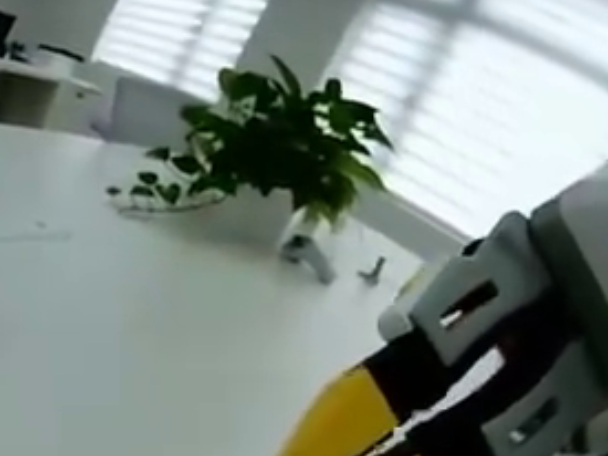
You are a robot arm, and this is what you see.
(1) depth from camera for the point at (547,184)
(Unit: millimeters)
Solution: Approximately 2205 millimeters.
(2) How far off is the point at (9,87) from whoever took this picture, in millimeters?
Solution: Approximately 3057 millimeters.
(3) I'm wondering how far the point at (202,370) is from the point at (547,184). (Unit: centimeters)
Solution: Approximately 228.1 centimeters.
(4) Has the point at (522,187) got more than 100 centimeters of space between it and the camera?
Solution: Yes.
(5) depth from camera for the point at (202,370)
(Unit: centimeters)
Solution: Approximately 41.3 centimeters.
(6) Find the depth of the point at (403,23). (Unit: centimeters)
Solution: Approximately 258.7 centimeters.
